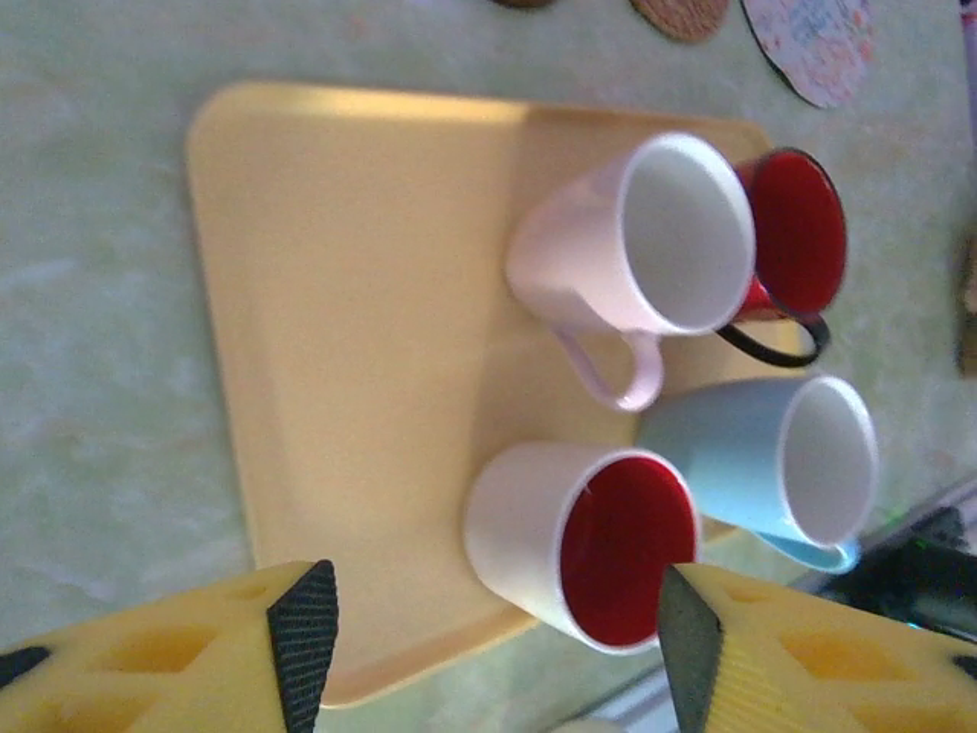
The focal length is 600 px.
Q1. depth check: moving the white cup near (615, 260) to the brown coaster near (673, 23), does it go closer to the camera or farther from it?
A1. Farther.

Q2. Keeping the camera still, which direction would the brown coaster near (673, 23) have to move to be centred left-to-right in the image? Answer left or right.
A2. Left.

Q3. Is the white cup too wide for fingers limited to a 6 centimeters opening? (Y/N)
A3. Y.

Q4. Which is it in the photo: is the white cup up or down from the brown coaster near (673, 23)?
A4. Down.

